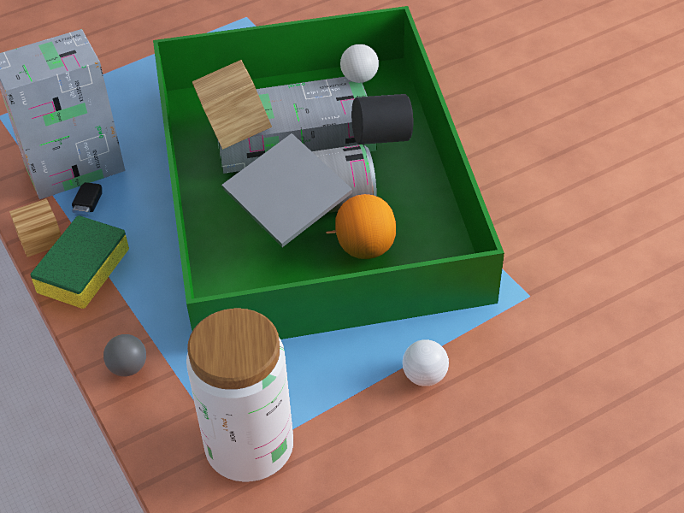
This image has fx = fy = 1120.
Input: Width of the ball @ (425, 362) greater than 3 cm?
Output: yep
Input: Ignore everything else; how wide is the cube @ (232, 104)? A rough figure will do. Tell me briefly.
Output: 6 cm
Input: Give me the width of the jar @ (241, 393), please. A rough figure will do. Tell me briefly.
Output: Looks like 8 cm.
